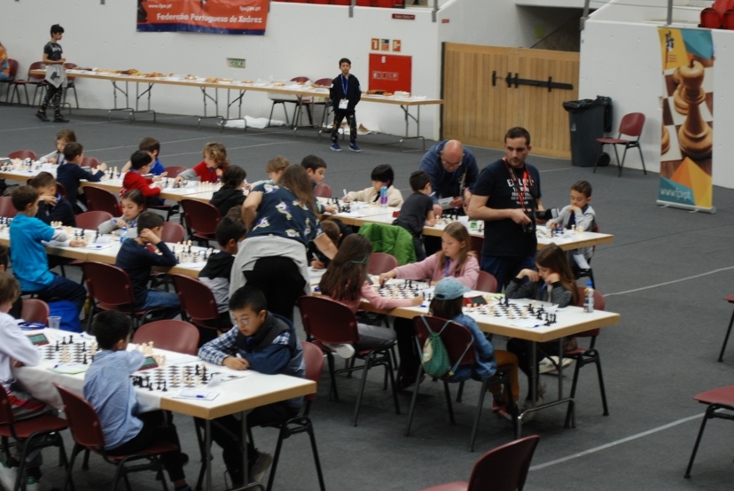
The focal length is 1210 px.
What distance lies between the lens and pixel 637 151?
18.2 meters

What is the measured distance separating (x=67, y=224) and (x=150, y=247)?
193cm

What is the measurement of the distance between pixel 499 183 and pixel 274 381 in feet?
10.0

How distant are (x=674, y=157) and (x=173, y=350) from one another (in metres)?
9.22

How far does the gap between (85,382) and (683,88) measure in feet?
33.0

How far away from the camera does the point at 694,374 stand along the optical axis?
885 cm

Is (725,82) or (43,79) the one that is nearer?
(725,82)

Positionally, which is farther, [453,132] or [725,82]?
[453,132]

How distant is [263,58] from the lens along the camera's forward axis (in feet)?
73.6

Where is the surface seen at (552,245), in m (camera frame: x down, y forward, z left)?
(0.00, 8.34, -1.28)

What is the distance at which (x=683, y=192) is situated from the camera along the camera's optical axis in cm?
1496

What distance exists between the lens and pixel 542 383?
8.20m

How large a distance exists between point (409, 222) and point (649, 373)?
2.49 m

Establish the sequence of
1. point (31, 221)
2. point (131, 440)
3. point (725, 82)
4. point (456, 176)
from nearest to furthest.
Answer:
point (131, 440) < point (31, 221) < point (456, 176) < point (725, 82)

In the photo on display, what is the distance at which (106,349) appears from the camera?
6324mm

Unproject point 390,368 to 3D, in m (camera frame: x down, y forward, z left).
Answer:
(0.83, 8.26, -0.16)

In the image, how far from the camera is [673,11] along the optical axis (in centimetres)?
1858

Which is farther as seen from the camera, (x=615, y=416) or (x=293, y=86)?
(x=293, y=86)

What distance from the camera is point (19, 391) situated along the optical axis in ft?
22.4

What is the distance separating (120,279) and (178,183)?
12.2 feet

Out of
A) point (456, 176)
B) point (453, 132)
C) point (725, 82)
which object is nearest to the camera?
point (456, 176)

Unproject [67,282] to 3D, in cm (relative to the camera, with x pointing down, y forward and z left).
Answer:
(28, 942, 230)

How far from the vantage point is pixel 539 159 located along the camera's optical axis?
61.8 ft
